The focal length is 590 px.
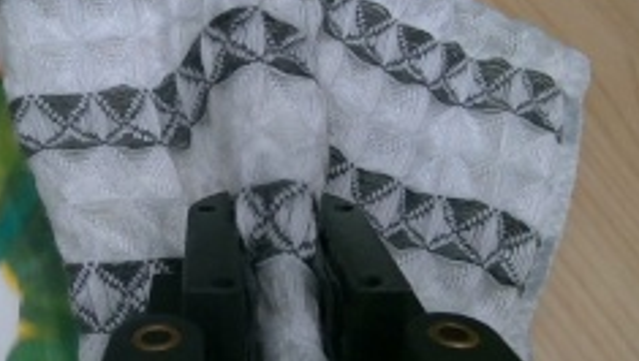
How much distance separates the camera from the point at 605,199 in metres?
0.158

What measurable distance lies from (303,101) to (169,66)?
0.037m

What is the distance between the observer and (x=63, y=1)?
0.413ft

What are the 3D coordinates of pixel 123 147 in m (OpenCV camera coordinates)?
(-0.040, -0.007, 0.116)

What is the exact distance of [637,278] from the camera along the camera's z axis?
0.152 m

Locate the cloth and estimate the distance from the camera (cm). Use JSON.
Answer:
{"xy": [409, 128], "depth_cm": 14.7}

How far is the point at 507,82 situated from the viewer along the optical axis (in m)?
0.158

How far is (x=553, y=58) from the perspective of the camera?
0.543ft

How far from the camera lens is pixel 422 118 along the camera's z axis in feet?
0.487

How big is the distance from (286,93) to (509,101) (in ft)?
0.226

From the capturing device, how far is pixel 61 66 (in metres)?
0.119

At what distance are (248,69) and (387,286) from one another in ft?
0.178

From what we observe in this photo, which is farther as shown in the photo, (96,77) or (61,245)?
(96,77)

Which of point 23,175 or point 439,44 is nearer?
point 23,175

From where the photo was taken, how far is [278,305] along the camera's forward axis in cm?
8.9

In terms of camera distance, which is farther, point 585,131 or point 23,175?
point 585,131

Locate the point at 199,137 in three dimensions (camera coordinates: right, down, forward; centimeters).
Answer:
(-2.5, -0.9, 12.1)

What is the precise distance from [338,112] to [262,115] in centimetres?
4.0
